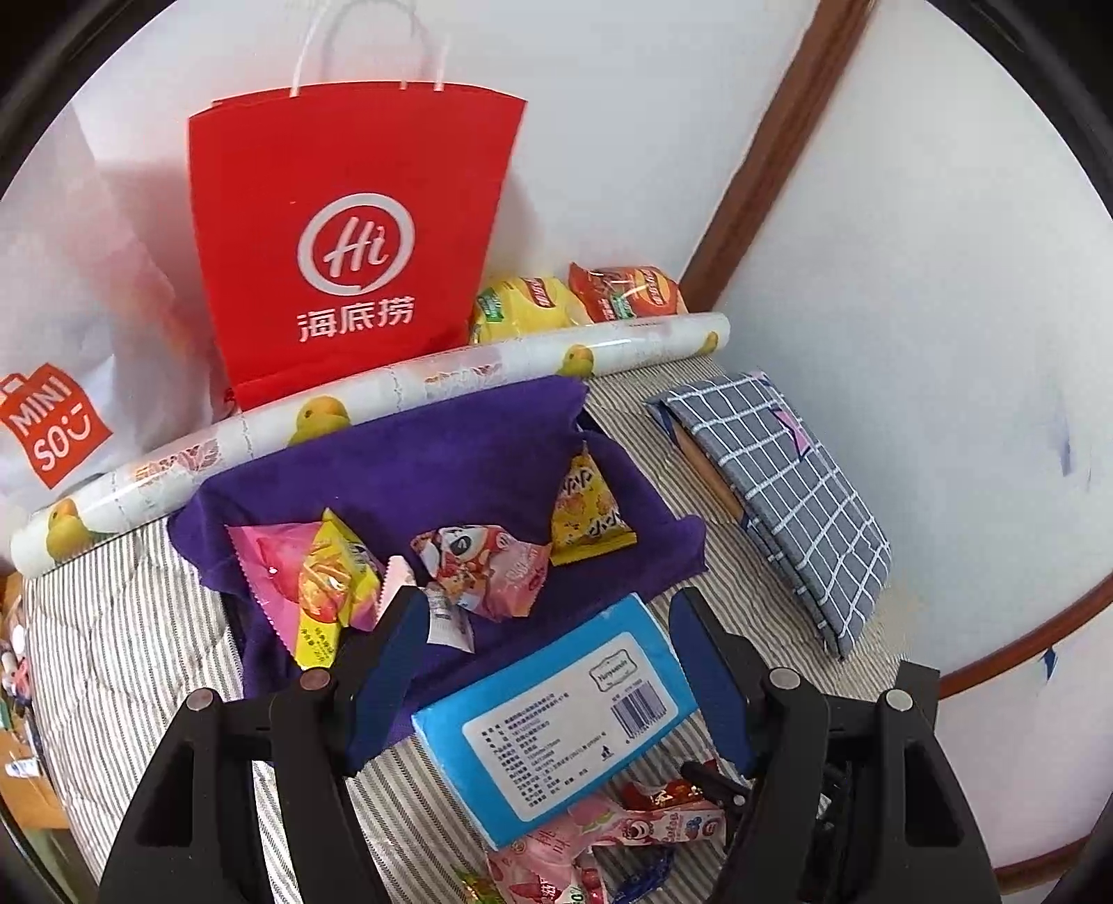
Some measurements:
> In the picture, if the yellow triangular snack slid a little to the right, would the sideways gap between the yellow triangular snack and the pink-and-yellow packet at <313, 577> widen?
yes
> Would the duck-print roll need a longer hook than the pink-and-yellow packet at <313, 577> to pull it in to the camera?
yes
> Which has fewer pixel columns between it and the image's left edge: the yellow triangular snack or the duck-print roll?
the duck-print roll
